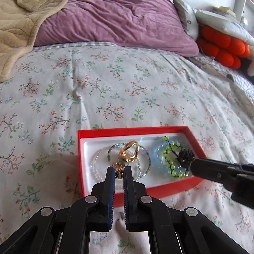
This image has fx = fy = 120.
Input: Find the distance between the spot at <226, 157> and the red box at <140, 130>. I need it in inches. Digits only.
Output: 8.9
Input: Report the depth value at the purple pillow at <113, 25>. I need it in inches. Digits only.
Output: 19.7
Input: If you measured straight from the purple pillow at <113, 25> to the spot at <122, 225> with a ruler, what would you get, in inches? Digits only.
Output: 26.0
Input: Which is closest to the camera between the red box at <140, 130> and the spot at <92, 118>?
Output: red box at <140, 130>
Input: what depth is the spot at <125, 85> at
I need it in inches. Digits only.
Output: 14.0
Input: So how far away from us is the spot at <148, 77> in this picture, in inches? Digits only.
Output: 15.4
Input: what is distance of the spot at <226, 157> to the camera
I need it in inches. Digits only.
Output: 10.5
